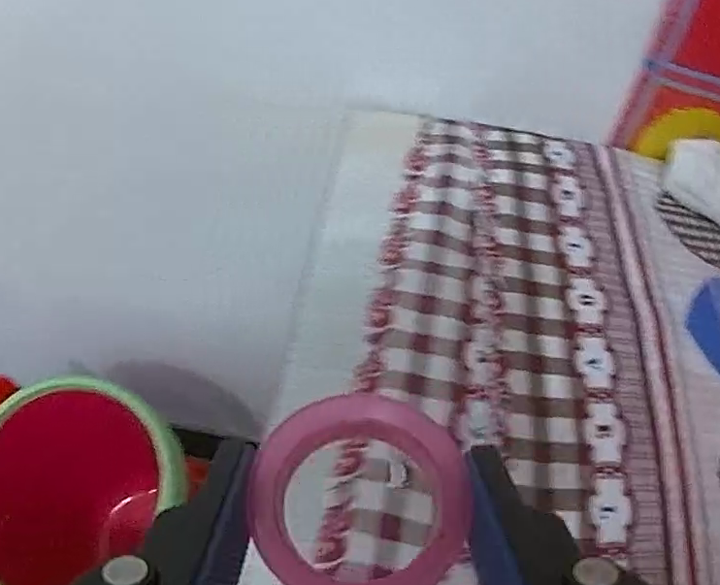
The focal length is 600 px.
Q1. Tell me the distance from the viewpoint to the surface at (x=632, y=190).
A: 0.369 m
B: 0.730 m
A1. A

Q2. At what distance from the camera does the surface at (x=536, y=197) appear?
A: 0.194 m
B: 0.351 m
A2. B

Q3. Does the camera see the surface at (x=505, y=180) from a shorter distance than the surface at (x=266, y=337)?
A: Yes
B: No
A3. A

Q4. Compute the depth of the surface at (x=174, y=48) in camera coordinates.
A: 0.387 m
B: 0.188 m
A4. A

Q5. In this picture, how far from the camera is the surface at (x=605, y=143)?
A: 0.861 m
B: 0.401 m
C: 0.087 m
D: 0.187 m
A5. B

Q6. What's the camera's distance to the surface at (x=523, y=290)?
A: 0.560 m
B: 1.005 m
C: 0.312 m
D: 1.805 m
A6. C

